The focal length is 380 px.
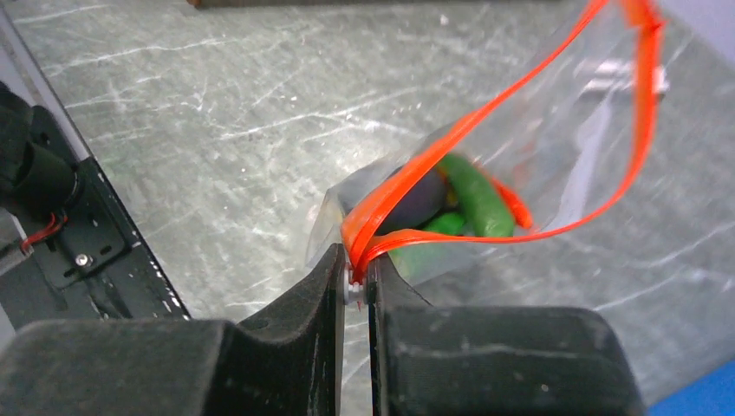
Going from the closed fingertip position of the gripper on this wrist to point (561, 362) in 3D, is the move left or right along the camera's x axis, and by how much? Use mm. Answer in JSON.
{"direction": "right", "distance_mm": 21}

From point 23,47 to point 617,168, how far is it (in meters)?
0.699

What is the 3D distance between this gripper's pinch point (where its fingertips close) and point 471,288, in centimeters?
25.4

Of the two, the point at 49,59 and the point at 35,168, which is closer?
the point at 35,168

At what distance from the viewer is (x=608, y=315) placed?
0.373 metres

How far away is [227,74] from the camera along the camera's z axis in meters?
0.436

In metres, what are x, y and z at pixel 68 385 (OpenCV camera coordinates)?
(-0.025, 0.015, 0.030)

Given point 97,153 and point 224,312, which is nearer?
point 224,312

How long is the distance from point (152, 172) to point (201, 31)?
18.8 cm

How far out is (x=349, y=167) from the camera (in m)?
0.408

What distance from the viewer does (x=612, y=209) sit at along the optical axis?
411 mm

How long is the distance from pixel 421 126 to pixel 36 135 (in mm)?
406

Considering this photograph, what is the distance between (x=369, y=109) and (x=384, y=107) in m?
0.017

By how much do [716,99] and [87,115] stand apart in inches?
29.50

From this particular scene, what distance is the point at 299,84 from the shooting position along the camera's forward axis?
437mm

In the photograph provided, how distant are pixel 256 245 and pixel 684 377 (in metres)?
0.435

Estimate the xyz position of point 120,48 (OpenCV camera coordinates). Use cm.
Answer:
(-30.0, -18.7, 43.9)

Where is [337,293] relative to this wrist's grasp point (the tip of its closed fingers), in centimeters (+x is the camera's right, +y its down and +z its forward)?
(-0.5, 0.7, -3.7)

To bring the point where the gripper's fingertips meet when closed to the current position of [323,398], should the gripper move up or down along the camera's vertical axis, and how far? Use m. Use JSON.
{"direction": "down", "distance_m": 0.025}

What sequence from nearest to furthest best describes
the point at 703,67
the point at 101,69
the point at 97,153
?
the point at 97,153 → the point at 101,69 → the point at 703,67

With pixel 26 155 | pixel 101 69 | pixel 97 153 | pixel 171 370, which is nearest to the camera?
pixel 171 370

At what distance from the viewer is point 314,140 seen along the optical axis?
1.362 feet

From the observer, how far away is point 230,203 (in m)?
0.387

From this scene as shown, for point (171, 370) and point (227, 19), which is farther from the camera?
point (227, 19)

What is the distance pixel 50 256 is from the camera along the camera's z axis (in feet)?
1.143

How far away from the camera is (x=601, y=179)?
424 mm

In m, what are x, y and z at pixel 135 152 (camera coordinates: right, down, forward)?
(-0.255, -0.057, 0.398)
